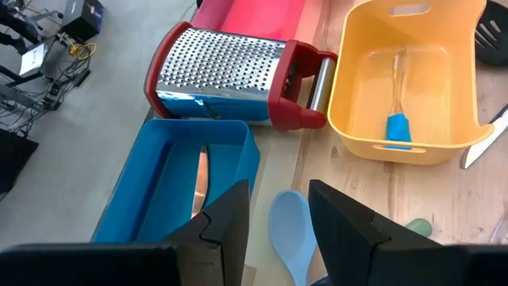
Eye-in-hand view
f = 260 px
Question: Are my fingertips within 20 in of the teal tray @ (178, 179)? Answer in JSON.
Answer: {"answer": true}

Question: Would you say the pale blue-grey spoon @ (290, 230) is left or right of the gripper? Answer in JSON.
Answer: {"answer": "right"}

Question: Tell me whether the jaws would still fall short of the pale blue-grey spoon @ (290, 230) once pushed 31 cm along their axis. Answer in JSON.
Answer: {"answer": false}

